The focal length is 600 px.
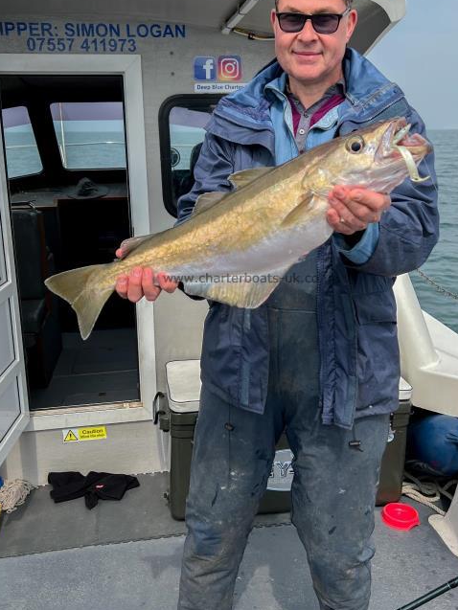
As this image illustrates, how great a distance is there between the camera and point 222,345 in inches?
101

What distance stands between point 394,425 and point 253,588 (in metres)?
1.45

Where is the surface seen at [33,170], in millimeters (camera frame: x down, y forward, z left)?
(-2199, 9926, 3199)

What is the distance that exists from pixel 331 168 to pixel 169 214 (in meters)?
2.84

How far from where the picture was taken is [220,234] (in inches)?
94.3

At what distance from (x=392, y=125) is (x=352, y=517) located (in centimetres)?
165

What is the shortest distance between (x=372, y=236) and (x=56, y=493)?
3566 mm

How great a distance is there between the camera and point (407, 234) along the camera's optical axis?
218 centimetres

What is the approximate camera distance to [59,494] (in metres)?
4.70

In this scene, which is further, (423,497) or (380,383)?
(423,497)

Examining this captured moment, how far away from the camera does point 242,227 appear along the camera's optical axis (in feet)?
7.63

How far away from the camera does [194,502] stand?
112 inches

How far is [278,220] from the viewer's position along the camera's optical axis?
7.26 feet

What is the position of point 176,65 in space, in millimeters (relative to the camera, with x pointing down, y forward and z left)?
(-1807, 4499, 394)

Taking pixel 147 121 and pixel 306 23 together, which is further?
pixel 147 121

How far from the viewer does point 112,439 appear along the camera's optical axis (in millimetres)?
4938

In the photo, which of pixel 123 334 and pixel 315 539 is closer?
pixel 315 539

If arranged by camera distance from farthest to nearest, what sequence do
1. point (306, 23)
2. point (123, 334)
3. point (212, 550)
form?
1. point (123, 334)
2. point (212, 550)
3. point (306, 23)

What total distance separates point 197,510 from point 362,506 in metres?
0.75

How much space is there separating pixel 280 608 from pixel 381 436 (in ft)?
5.21

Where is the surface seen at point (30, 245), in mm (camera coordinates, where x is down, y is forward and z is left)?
(-628, 6409, 2083)

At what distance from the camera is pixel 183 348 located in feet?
16.1

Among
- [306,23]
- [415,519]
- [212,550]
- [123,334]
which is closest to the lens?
[306,23]
